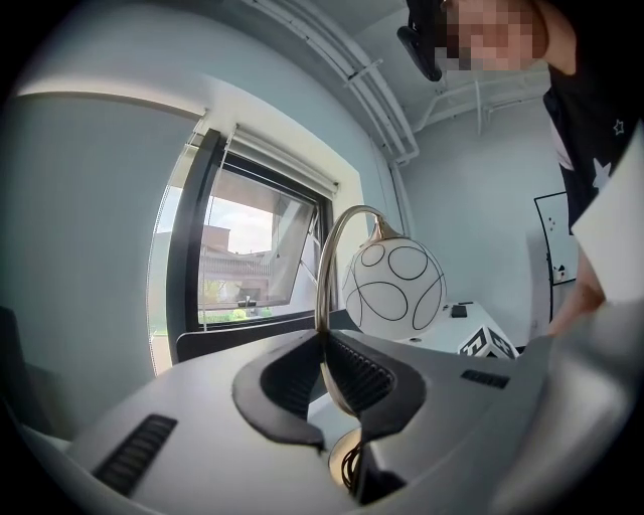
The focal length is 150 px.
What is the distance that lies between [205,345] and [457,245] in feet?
7.213

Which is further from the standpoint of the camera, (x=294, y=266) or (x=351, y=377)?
(x=294, y=266)

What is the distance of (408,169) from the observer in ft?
6.086

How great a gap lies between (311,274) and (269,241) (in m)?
0.343

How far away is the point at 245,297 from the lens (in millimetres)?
792

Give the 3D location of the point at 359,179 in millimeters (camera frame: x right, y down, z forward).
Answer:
(228, -479, 860)

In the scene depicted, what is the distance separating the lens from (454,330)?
67.4 centimetres

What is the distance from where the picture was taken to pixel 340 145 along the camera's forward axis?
764mm

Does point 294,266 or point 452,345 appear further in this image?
point 294,266

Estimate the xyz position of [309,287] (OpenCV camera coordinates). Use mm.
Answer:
(-88, 201, 1001)

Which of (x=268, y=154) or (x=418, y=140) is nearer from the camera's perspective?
(x=268, y=154)

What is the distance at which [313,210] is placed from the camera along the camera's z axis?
3.343ft

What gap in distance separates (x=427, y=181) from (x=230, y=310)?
2.497 metres

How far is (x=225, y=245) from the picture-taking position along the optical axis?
631 mm

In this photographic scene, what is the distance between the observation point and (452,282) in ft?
4.781

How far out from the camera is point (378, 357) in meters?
0.064

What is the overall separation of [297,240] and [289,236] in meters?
0.074

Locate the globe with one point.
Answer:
[393,286]
